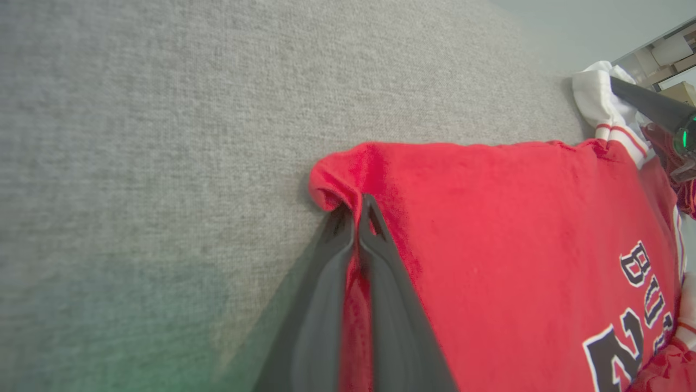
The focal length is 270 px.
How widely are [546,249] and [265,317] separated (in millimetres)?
143

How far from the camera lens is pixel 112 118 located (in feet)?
0.237

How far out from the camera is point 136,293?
0.064 meters

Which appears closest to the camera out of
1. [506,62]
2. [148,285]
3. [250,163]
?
[148,285]

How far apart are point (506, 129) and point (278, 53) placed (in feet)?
0.461

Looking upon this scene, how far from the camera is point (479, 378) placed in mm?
97

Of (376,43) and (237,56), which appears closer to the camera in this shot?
(237,56)

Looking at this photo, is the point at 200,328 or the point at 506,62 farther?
the point at 506,62

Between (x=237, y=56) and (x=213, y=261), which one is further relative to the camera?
(x=237, y=56)

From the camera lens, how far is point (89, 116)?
70 millimetres

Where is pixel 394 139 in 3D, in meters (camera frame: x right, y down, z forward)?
(0.021, -0.021, 0.117)

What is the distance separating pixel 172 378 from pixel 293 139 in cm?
7.6

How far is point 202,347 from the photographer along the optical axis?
66mm

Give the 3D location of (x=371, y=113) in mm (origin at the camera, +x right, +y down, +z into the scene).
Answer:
(10, -32, 116)

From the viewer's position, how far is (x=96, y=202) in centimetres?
6.5

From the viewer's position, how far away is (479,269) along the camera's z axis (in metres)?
0.113

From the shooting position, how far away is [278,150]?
3.60 inches

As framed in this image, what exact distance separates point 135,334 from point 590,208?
0.239 meters

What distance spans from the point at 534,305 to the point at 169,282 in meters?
0.148

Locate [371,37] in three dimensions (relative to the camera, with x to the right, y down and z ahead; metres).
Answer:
(0.012, -0.076, 0.134)

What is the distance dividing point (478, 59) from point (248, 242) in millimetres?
188

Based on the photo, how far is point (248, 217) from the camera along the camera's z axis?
81mm

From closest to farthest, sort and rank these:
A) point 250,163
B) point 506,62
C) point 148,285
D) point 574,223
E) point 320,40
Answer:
point 148,285, point 250,163, point 320,40, point 574,223, point 506,62
